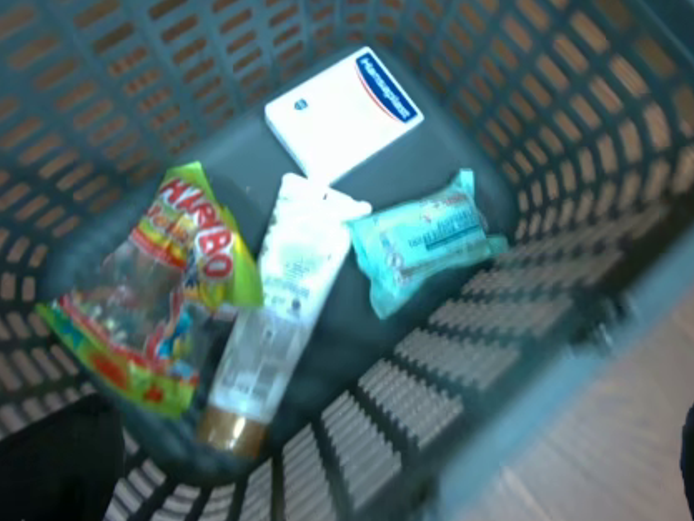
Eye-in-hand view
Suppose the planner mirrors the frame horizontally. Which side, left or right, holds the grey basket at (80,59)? Right
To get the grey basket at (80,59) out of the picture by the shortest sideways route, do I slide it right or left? Left
